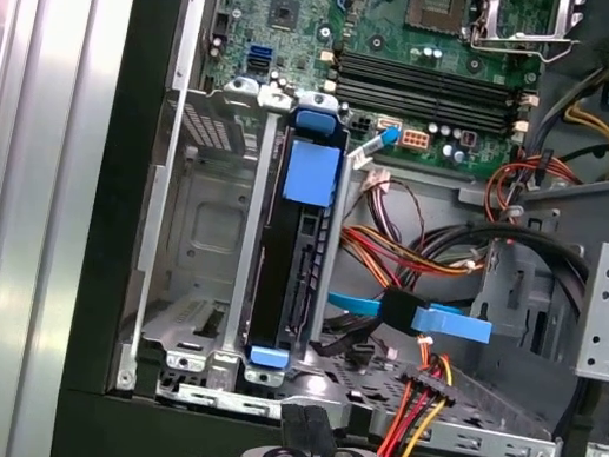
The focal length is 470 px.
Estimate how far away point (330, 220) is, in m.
0.216
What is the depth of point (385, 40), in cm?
34.2
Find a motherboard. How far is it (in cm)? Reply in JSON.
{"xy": [365, 31], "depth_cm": 34.2}
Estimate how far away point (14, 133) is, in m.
0.356
